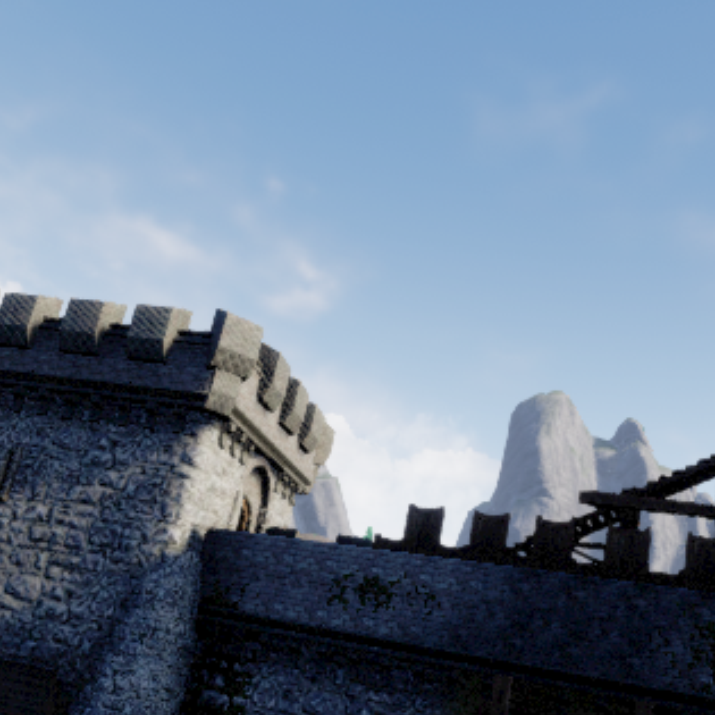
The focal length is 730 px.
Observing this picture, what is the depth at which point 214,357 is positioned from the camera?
76.6 feet

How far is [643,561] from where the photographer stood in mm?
19039

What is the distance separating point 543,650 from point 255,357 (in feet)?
41.4

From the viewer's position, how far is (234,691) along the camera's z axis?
2121 centimetres

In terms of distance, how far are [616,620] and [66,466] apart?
17562 millimetres

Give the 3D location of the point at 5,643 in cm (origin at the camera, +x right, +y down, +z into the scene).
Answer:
(-1082, 888, 2160)

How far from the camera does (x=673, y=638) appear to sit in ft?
56.2

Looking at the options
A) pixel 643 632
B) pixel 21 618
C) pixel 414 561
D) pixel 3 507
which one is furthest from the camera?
pixel 3 507

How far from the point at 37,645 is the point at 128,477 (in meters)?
5.73

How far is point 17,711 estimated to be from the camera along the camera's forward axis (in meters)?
19.7

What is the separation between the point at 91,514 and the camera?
901 inches

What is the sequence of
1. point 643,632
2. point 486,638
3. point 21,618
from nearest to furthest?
point 643,632 → point 486,638 → point 21,618

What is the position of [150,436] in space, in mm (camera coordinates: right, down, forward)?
(-6696, 2735, 23653)

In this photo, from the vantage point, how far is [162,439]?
23.5 meters

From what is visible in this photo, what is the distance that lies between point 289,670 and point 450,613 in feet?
17.7

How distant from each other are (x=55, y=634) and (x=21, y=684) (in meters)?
1.64

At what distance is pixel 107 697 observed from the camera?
19.6 meters

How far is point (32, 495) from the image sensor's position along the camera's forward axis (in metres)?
23.6

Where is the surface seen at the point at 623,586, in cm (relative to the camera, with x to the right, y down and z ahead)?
(695, 606, 1812)

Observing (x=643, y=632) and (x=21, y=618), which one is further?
(x=21, y=618)

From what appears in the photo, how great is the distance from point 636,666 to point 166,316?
57.3 ft

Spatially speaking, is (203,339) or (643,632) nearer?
(643,632)
